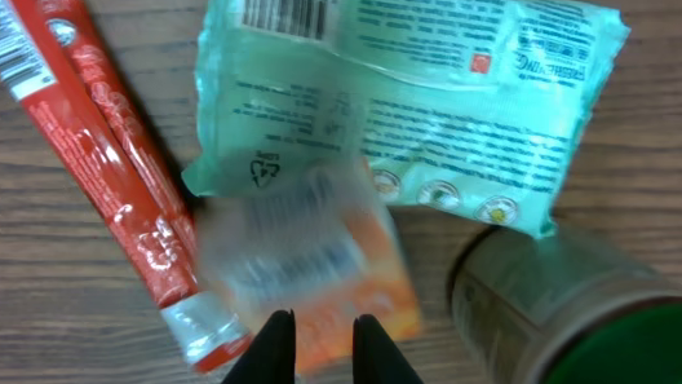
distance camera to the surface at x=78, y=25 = 12.2 centimetres
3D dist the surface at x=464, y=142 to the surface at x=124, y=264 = 12.8 centimetres
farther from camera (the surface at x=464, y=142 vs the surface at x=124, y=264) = The surface at x=124, y=264
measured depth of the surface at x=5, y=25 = 11.5 centimetres
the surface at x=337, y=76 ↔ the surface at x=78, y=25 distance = 8.0 centimetres
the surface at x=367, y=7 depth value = 11.5 centimetres
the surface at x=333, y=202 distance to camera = 12.0 centimetres
